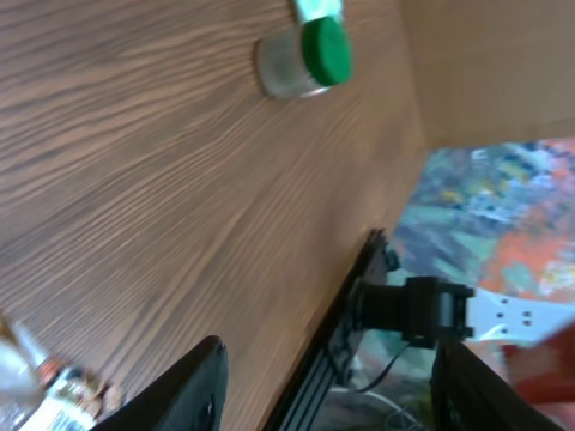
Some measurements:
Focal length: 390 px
To land the fingertips on the green cap, translate the gripper 0.00 m right, 0.05 m up and 0.34 m forward.
